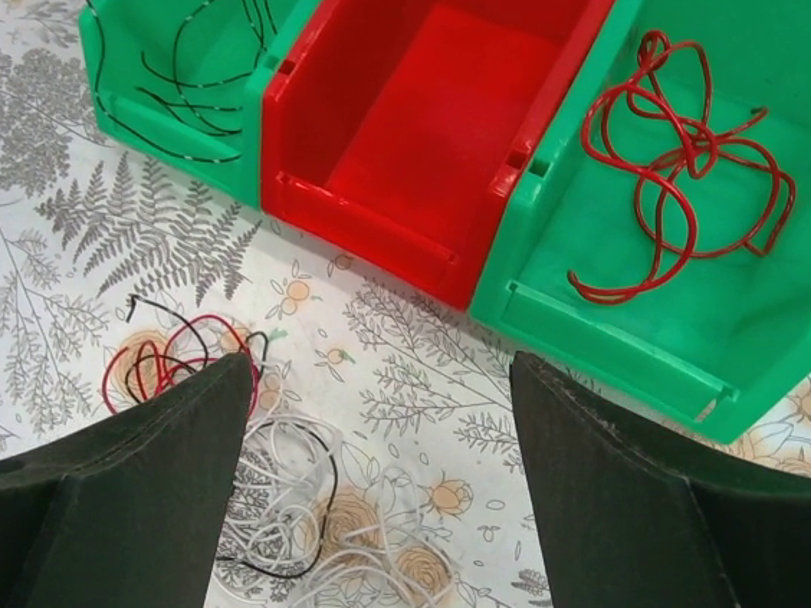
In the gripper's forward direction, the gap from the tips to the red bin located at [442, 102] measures 0.209 m.
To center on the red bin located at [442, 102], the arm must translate right.
